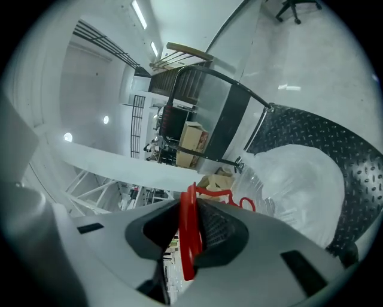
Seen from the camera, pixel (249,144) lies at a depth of 63.4 cm.
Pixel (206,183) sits 89.0 cm from the camera.
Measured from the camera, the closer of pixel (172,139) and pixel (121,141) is pixel (172,139).
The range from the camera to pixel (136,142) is 664.2 cm.
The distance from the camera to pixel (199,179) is 117.6 cm.
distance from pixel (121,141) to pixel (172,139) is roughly 631.9 cm
